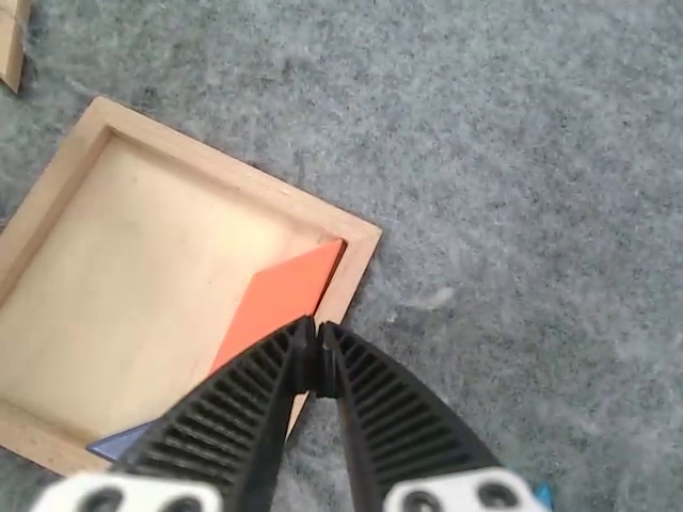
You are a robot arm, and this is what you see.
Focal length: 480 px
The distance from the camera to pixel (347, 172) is 20 centimeters.
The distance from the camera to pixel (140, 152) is 19 centimeters.
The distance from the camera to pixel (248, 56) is 21 centimeters.
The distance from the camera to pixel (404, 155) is 20 centimeters.
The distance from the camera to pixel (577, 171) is 21 centimeters.
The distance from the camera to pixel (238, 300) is 18 centimeters.
